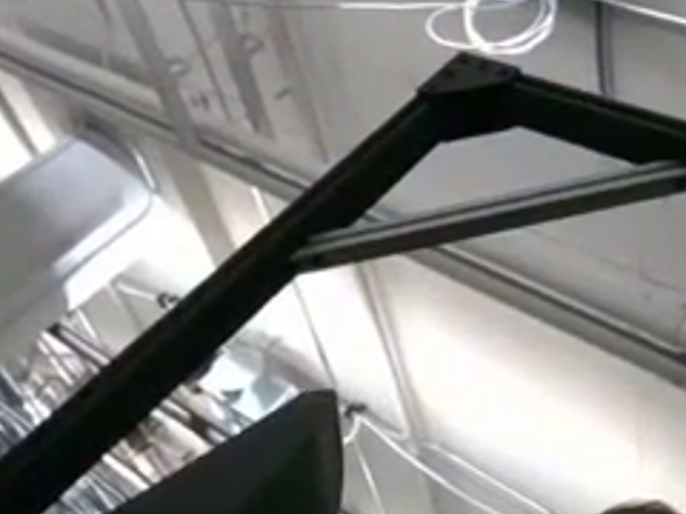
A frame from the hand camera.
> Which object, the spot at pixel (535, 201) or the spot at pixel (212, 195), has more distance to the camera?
the spot at pixel (212, 195)
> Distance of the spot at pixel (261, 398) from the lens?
3.92 meters
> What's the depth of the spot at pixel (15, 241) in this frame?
3.51 meters
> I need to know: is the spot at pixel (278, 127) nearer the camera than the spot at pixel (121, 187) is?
yes
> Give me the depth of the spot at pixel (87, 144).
3.73 meters
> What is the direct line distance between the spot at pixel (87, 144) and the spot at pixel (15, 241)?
0.47 meters
